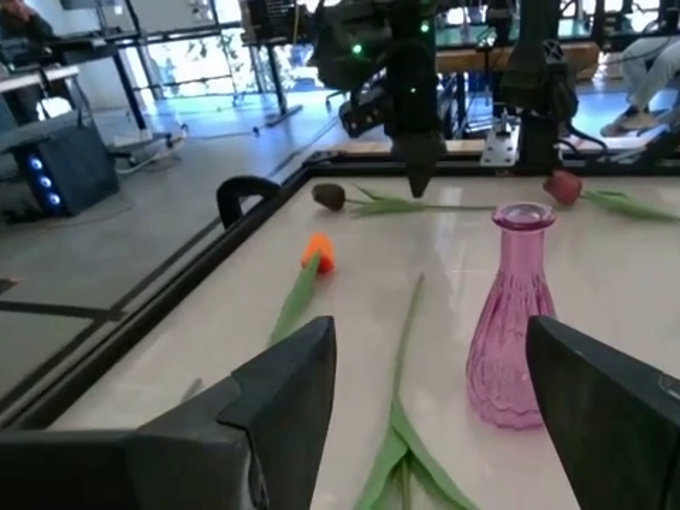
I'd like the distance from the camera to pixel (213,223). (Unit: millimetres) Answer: Approximately 2615 millimetres
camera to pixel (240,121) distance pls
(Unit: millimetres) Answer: Approximately 4433 millimetres
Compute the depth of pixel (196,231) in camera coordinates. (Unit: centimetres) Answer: Approximately 255.5 centimetres
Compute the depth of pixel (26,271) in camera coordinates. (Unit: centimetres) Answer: Approximately 243.2 centimetres
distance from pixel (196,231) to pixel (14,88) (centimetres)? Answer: Approximately 141.4 centimetres
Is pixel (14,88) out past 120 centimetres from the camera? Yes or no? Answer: Yes
